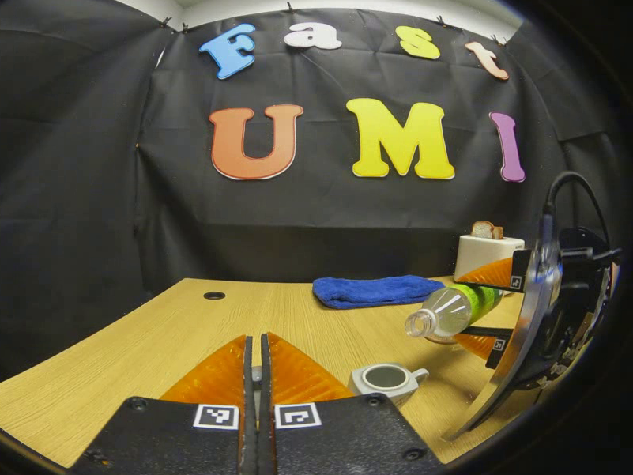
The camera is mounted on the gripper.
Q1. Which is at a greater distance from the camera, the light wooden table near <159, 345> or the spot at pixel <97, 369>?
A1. The farther one is the light wooden table near <159, 345>.

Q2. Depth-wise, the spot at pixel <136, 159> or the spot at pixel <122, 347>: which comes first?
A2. It looks like the spot at pixel <122, 347> is nearer.

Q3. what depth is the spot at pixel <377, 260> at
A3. Depth: 28 inches.

